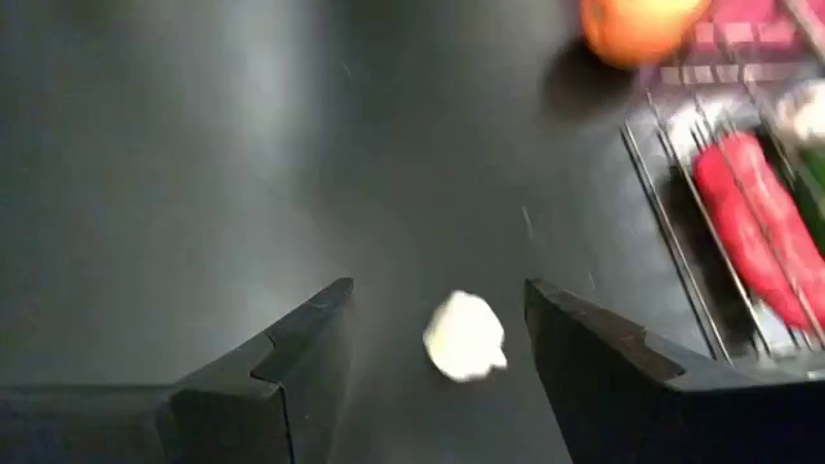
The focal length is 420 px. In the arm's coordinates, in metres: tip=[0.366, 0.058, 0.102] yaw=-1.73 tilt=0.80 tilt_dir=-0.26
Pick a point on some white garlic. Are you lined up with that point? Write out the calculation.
White garlic: at (464, 338)
Spot straight below the gripper: (409, 358)
Offset right in the image ≈ 0.021 m
Offset up in the image ≈ 0.005 m
Image right, in the arm's axes = (cos(yaw), sin(yaw)) = (cos(-1.73), sin(-1.73)) = (-0.159, -0.987)
Image up, in the arm's axes = (-sin(yaw), cos(yaw)) = (0.987, -0.159)
Move = offset right · image right + offset up · image up = 0.021 · (-0.159, -0.987) + 0.005 · (0.987, -0.159) = (0.002, -0.022) m
New position = tip + move = (0.366, 0.058) + (0.002, -0.022) = (0.368, 0.036) m
Distance to move = √(0.002² + (-0.022)²) = 0.022 m
Lined up (within 0.02 m)? 0.022 ≥ 0.02, so no
